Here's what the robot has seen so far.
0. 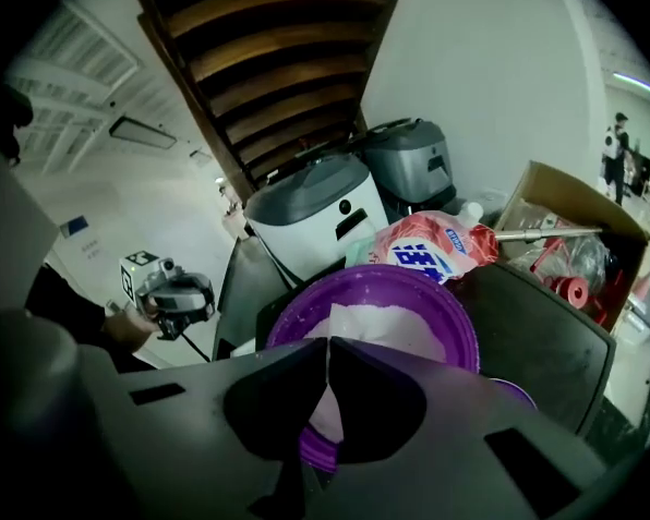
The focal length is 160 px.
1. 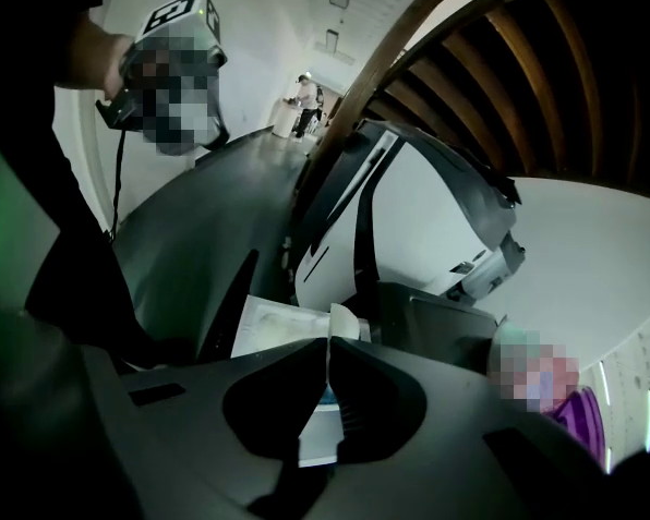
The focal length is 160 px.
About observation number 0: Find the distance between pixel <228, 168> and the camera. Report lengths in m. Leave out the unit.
1.233
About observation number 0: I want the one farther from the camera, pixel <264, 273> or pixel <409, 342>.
pixel <264, 273>
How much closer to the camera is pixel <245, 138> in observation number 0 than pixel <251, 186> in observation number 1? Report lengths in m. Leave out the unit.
0.580
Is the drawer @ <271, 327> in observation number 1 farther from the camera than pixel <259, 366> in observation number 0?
Yes.
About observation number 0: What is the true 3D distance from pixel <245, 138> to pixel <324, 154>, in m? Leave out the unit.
0.974
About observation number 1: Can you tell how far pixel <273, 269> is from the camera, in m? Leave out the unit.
1.128
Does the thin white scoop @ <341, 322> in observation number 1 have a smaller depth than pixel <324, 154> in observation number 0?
Yes.
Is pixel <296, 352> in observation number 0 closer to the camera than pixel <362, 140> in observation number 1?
Yes.
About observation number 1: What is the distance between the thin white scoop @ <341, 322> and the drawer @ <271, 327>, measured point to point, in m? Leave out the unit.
0.078
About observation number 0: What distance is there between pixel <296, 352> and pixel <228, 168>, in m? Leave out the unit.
1.671
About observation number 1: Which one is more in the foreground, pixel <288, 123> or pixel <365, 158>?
pixel <365, 158>
